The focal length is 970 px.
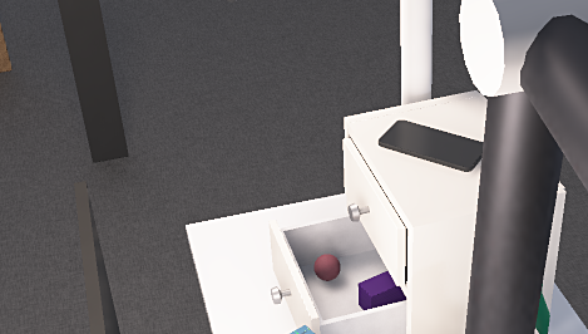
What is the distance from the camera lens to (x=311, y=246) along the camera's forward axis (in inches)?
61.78

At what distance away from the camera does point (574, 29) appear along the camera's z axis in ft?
2.779

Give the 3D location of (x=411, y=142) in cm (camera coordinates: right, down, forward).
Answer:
(17.2, -3.6, 141.1)

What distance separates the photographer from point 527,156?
955mm

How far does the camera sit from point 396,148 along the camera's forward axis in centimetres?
140.4

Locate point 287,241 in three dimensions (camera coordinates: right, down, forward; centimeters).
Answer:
(-1.0, 11.7, 151.2)

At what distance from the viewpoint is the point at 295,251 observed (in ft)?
5.136

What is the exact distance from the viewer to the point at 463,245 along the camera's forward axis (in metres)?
1.309

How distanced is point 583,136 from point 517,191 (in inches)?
8.21

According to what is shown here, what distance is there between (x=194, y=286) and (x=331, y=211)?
50.67 inches

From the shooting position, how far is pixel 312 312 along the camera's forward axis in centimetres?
135.4

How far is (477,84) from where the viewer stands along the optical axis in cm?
93.4

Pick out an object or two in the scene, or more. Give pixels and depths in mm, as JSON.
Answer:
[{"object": "phone", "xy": [433, 145], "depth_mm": 1403}, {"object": "ball", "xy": [327, 268], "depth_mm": 1528}]
